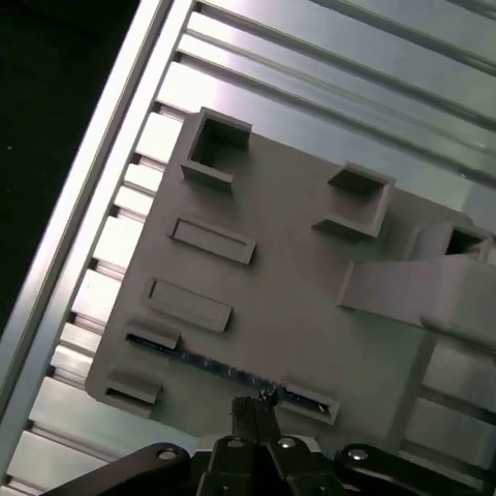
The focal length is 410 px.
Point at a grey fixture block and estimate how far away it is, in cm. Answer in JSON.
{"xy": [466, 299], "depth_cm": 14.3}
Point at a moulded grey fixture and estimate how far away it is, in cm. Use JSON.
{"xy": [358, 206], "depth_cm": 28.0}
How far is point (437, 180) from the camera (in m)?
0.293
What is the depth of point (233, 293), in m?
0.279
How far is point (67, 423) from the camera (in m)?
0.279
